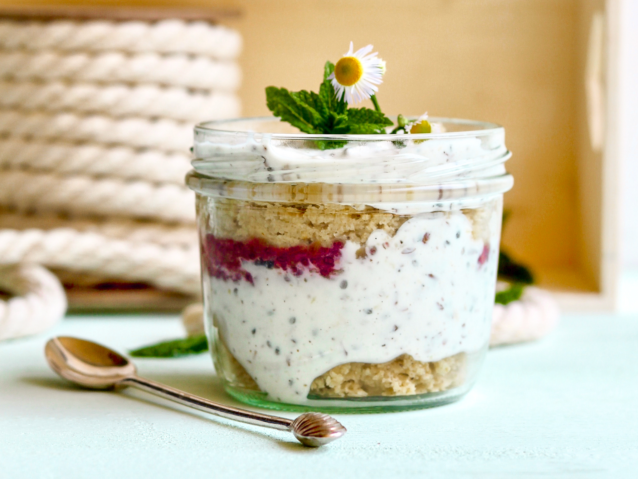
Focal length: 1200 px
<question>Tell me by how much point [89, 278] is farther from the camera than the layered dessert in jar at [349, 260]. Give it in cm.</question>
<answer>15.6</answer>
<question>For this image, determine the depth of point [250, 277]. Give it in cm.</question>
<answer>33.7</answer>
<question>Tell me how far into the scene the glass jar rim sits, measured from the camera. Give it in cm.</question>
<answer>33.1</answer>
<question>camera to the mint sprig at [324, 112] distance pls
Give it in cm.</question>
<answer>34.7</answer>
